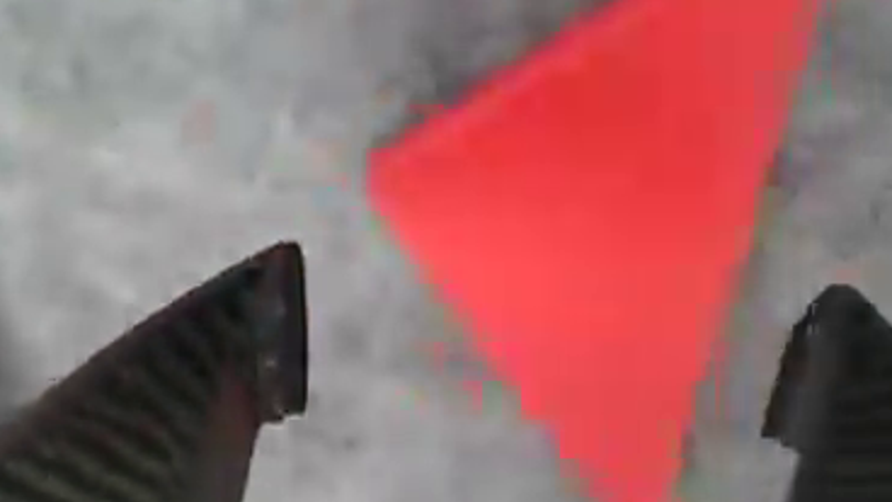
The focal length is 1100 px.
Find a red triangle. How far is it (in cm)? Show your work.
Pixel: (621, 158)
Edge pixels: (451, 106), (756, 204)
Size in pixels = √((756 - 451)² + (204 - 106)²) = 320 px
Actual size ≈ 3.9 cm
Depth = focal length × actual size / size in pixels = 1100 × 3.9 / 320 = 13.4 cm
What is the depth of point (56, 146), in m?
0.142
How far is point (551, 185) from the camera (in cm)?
13.6
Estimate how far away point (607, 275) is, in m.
0.139
